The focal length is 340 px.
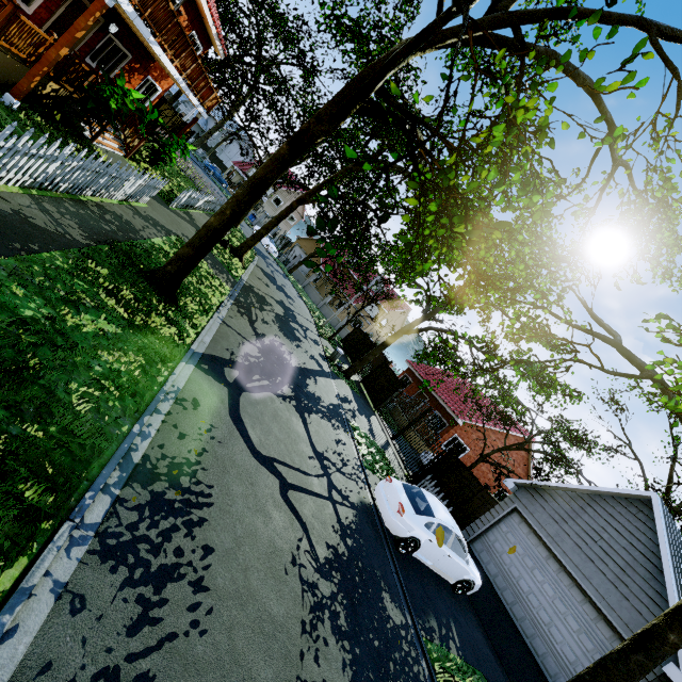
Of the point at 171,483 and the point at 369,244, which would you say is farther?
the point at 369,244

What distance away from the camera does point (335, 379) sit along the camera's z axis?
18969 millimetres

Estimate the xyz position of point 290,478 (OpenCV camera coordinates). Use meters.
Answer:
(-1.08, 2.94, 7.27)

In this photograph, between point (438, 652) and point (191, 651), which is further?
point (438, 652)

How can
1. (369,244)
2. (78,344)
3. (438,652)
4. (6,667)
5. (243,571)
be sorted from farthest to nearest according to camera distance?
(369,244), (438,652), (78,344), (243,571), (6,667)

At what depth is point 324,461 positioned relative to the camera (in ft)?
31.1

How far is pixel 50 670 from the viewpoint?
8.23 feet

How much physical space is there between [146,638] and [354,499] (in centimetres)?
681

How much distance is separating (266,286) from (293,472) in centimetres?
1633

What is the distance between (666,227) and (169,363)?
1482 centimetres

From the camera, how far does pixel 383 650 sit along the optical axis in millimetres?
5816

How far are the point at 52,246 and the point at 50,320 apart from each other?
2.00 m

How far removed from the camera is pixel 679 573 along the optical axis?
9.94 m

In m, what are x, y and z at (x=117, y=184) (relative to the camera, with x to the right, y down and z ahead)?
(-6.13, -4.28, 9.36)

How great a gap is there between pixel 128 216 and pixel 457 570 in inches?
552

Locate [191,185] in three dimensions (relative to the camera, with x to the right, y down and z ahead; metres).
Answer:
(-10.24, -10.61, 23.33)

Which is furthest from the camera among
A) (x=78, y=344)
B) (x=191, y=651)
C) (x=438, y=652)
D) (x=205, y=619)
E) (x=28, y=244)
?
(x=438, y=652)

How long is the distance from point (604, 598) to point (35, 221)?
16926 mm

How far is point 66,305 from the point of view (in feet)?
16.9

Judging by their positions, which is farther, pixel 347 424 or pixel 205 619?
pixel 347 424

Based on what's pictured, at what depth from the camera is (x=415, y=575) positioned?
9.02 metres

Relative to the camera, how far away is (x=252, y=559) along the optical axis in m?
4.82

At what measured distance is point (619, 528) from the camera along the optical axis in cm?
1109
